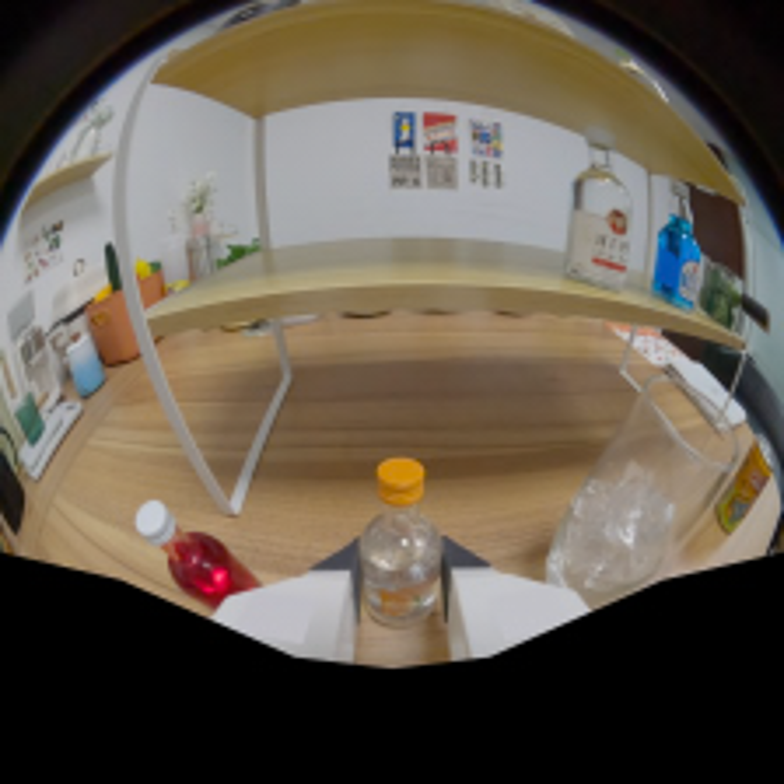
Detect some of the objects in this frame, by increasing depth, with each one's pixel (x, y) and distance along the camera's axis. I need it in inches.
- red liquid bottle: [204, 568], 4.0 in
- clear liquor bottle: [600, 218], 4.1 in
- wooden shelf: [376, 274], 4.8 in

